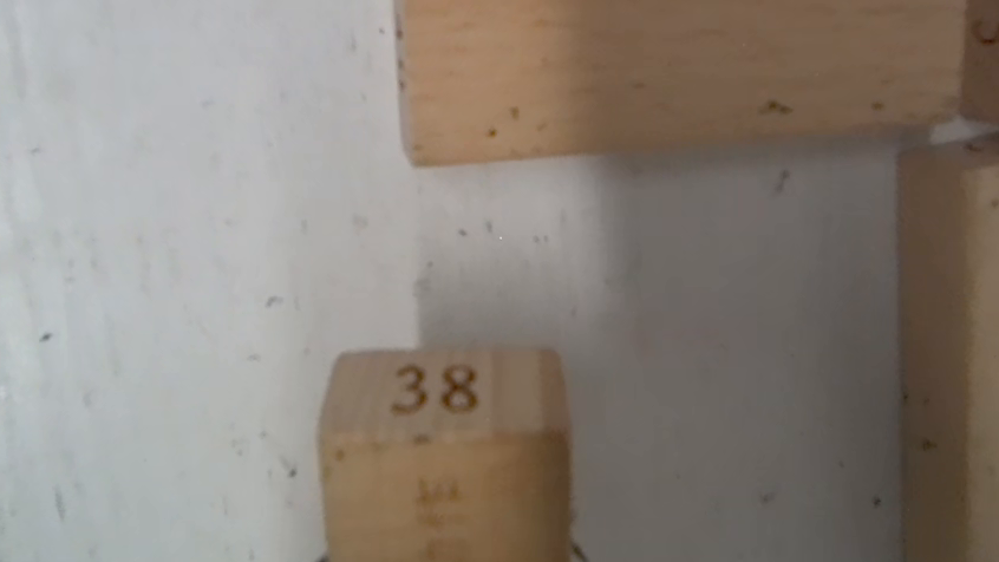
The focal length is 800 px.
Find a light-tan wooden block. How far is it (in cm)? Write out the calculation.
Pixel: (624, 44)
Opposite edges: (400, 56), (960, 34)
Span in the image = sqrt((960 - 400)**2 + (56 - 34)**2) = 560 px
Actual span ~ 7.5 cm
Distance = focal length * actual span / span in the image = 800 * 7.5 / 560 = 10.7 cm
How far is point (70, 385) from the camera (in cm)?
10.5
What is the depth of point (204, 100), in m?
0.102
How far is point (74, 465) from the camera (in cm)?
10.7
